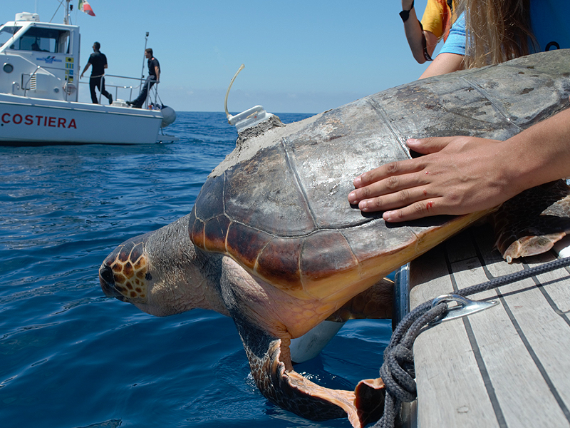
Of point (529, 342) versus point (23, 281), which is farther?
point (23, 281)

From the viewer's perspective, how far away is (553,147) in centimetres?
146

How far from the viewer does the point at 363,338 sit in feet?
10.8

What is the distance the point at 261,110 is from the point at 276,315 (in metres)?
1.16

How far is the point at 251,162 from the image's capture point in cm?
217

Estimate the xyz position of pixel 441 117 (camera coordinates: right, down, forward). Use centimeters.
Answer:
(70, -43, 192)

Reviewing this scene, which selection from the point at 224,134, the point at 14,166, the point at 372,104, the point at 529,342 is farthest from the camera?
the point at 224,134

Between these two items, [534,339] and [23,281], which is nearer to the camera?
[534,339]

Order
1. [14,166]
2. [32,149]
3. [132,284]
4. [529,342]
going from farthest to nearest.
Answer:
1. [32,149]
2. [14,166]
3. [132,284]
4. [529,342]

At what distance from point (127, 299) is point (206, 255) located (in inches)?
43.2

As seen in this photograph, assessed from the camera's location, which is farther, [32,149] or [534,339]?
[32,149]

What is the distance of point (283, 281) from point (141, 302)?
69.5 inches

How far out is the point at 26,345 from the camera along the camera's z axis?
10.3ft

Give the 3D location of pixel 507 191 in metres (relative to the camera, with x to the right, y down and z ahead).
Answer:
(0.80, -0.08, 1.55)

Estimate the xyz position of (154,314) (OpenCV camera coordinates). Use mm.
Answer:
(-978, 753, 3249)

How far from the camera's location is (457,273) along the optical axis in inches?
65.3

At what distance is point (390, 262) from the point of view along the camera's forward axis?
1716 mm

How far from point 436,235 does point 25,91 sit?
1359 cm

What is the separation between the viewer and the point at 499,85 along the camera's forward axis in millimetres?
2030

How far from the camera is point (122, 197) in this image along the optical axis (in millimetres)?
7513

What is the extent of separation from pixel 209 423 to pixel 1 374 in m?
1.51

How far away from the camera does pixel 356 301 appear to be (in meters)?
2.50

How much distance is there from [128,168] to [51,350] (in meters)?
7.97
